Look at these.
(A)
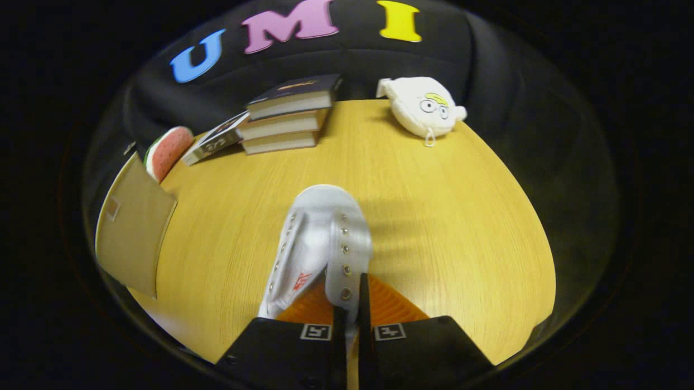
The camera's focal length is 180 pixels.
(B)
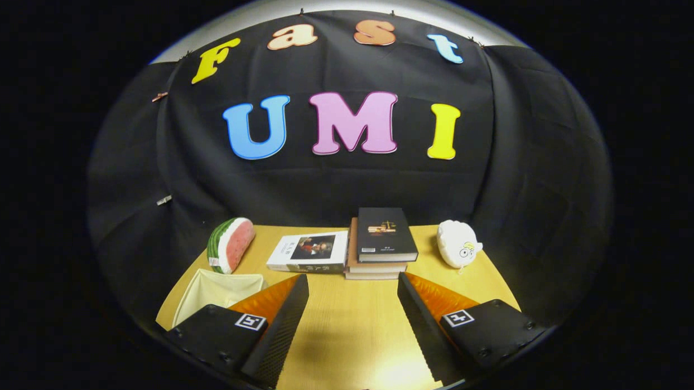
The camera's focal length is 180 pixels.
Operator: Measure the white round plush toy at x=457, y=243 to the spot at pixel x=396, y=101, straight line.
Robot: 66.3 centimeters
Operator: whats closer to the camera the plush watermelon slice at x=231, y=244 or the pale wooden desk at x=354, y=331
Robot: The pale wooden desk
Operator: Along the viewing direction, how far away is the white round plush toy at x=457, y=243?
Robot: 47.6 centimeters
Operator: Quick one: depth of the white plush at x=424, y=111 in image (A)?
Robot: 28.0 centimeters
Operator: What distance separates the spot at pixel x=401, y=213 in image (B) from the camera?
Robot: 66.3 centimeters
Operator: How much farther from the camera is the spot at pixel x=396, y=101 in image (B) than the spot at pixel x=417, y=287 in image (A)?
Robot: 50.3 centimeters
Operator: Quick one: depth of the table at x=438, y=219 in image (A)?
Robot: 20.4 centimeters
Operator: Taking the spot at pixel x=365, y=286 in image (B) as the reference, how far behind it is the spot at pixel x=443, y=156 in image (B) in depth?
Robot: 29.6 centimeters
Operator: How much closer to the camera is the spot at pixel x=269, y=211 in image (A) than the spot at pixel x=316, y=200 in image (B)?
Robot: 58.5 centimeters
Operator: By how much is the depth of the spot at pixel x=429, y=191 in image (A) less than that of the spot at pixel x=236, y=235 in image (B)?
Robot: 32.2 centimeters
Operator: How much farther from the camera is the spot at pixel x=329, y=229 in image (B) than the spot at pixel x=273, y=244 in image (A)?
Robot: 56.2 centimeters
